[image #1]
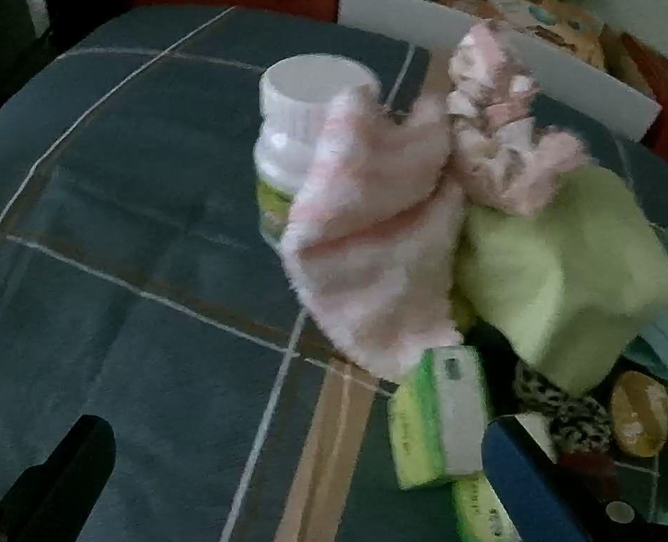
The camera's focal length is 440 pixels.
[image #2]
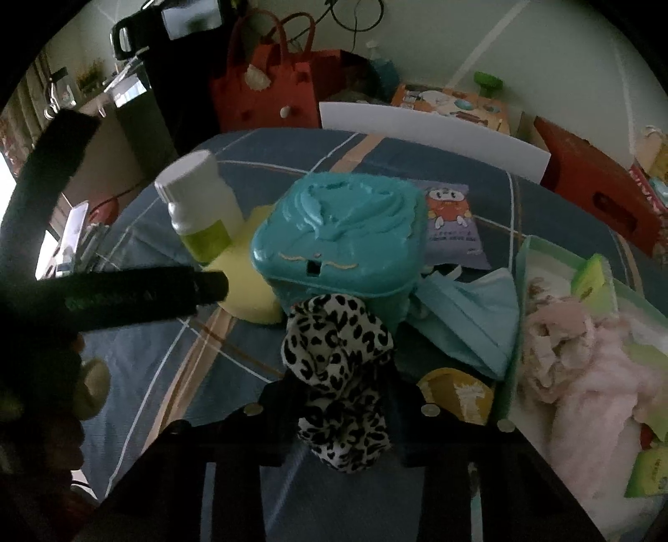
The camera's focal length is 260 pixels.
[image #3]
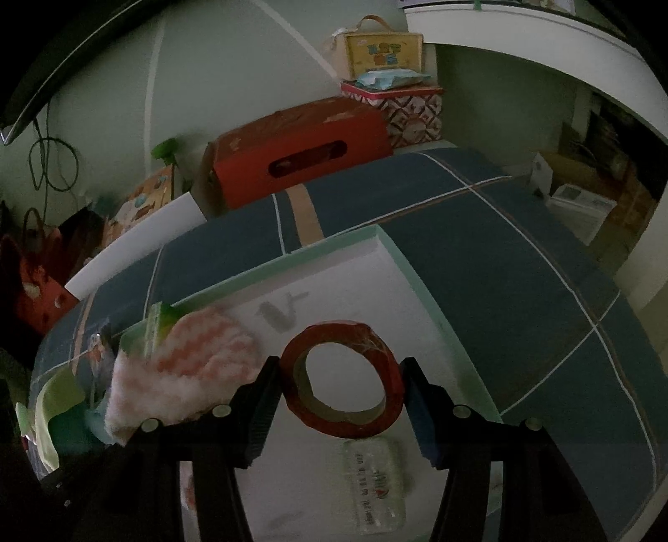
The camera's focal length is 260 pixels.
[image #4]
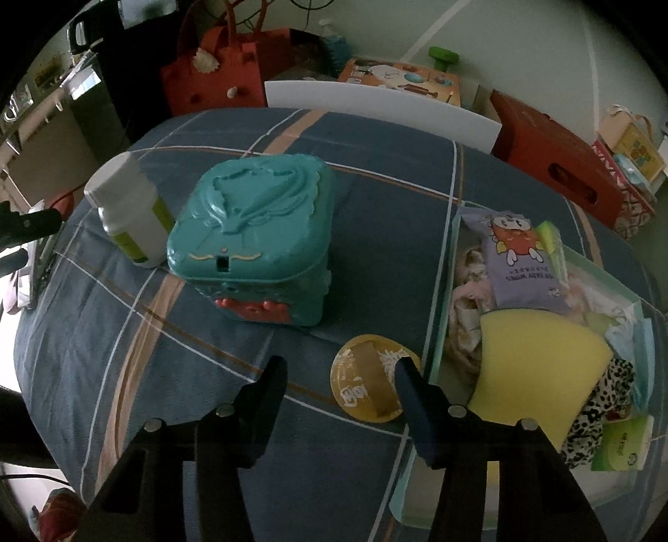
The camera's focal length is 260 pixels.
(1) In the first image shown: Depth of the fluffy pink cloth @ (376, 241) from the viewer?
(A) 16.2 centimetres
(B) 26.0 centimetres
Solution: A
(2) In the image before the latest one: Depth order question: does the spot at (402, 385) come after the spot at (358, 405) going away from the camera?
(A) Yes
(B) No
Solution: B
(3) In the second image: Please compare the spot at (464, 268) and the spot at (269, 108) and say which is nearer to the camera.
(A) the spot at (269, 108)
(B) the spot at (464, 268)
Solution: B
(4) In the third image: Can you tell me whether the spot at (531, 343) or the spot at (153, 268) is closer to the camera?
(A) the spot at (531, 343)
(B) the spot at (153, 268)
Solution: A
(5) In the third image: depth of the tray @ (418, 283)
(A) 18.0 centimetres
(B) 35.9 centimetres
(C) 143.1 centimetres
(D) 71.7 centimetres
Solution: A
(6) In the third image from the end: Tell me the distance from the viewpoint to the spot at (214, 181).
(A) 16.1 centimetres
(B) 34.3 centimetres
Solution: A
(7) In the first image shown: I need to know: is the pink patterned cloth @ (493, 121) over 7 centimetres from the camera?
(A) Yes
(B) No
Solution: A
